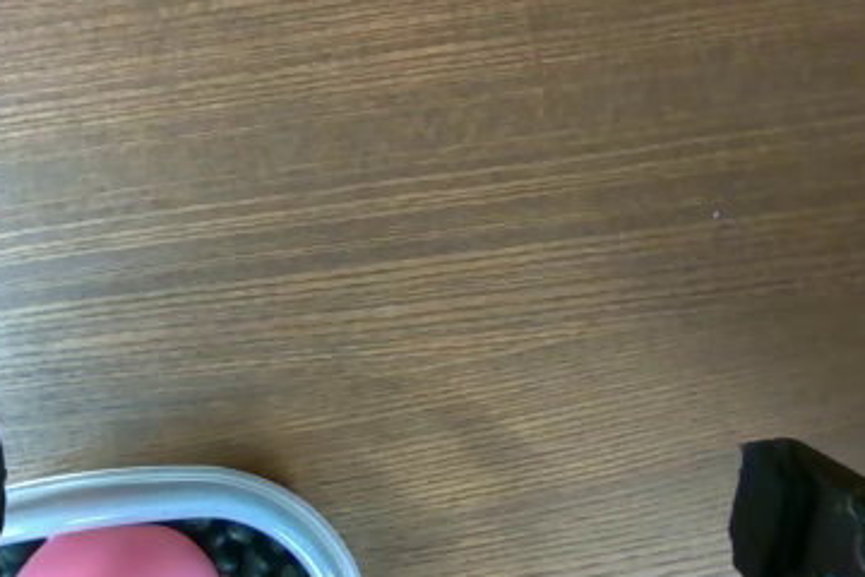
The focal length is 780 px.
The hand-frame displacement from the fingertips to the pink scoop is 6.9cm left, 10.4cm down and 7.0cm forward.
